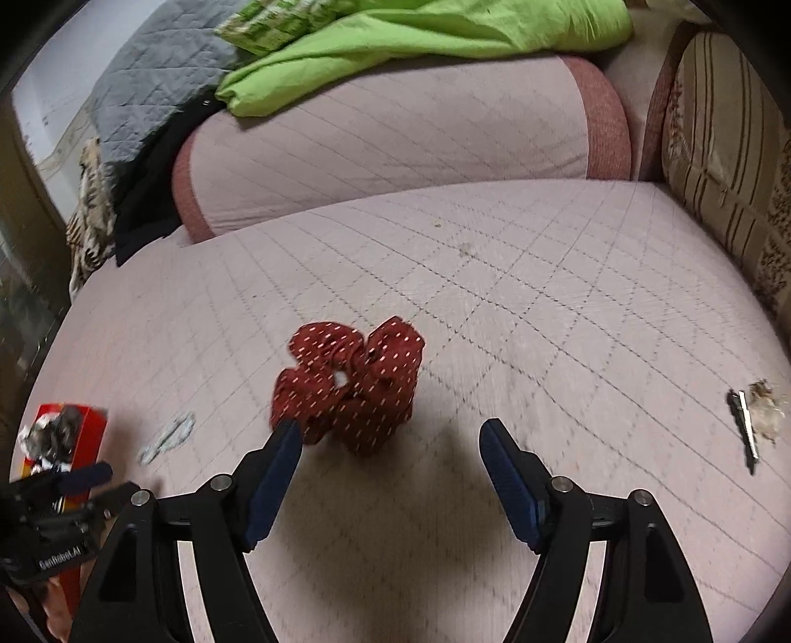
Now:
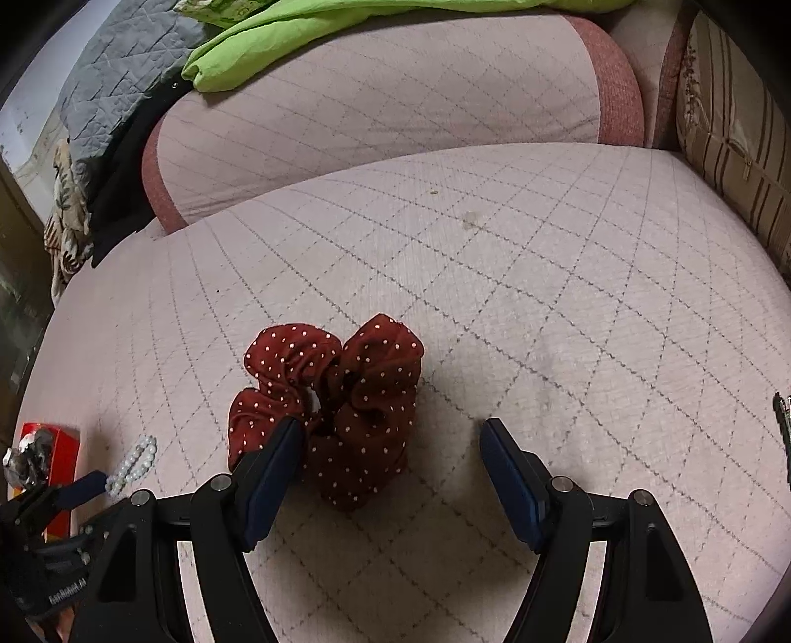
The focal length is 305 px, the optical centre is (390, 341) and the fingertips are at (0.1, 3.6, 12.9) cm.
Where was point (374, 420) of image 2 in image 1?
[389, 385]
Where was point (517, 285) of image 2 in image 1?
[496, 300]
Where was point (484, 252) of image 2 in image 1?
[474, 275]
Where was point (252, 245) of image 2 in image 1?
[284, 259]
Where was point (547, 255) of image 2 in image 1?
[523, 279]
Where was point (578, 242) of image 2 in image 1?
[549, 268]
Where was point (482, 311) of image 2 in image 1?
[469, 319]
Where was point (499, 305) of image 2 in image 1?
[482, 315]
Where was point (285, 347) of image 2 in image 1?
[321, 337]
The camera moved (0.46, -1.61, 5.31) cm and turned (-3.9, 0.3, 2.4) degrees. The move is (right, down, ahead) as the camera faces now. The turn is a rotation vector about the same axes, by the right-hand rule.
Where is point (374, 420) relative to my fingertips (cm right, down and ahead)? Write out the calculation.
In image 1: (389, 385)
Lens distortion: small
Corrected for the turn = (389, 385) rotated by (3.9, -0.3, -2.4) degrees = (389, 364)
Parallax in y = 364 - 420 = -56 px
Pixels from centre = 364 - 341 = 23 px
Depth = (focal length · move down - pixels from centre · move ahead) / parallax = (305 · (-1.61) - 23 · 5.31) / (-56) = (-491.05 - 122.13) / (-56) = -613.18 / (-56) = 10.9 cm
Right of the camera = (x - centre x) · depth / focal length = (374 - 390) · 10.9 / 305 = -0.6 cm
Down from the camera = (y - centre y) · depth / focal length = (420 - 341) · 10.9 / 305 = 2.8 cm
From the fingertips = (right, down, depth) - fingertips = (-0.6, 2.8, 10.9) - (0.1, 3.6, 12.9) = (-0.7, -0.8, -2.0) cm
Would the fingertips close on that exact spot? maybe
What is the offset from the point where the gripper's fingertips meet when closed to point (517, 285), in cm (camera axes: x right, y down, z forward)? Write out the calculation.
In image 1: (496, 300)
Lens distortion: too large to triangulate
Depth by eye ≈ 15.6 cm
Right of the camera ≈ 7.0 cm
Down from the camera ≈ -3.1 cm
From the fingertips = (right, down, depth) - fingertips = (7.0, -3.1, 15.6) - (0.1, 3.6, 12.9) = (6.9, -6.7, 2.7) cm
Would the fingertips close on that exact spot? no
